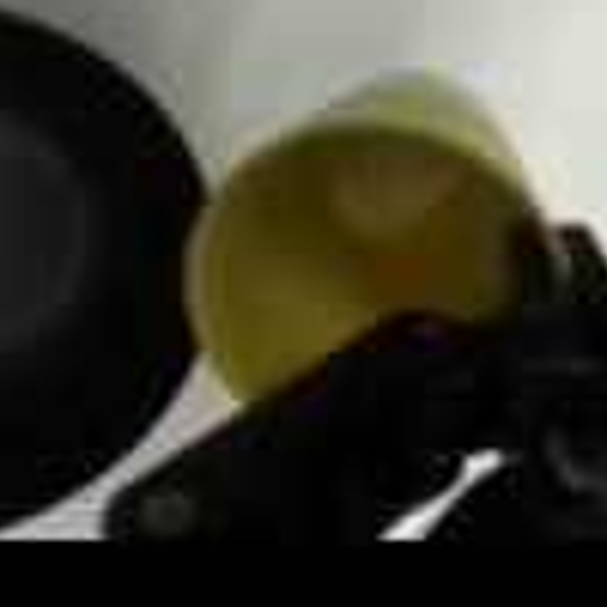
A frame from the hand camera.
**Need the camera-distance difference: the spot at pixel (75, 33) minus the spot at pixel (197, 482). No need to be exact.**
20 centimeters

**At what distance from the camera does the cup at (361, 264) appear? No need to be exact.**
21 centimeters

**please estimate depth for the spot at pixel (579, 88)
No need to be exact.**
37 centimeters

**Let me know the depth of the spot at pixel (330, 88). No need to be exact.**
33 centimeters

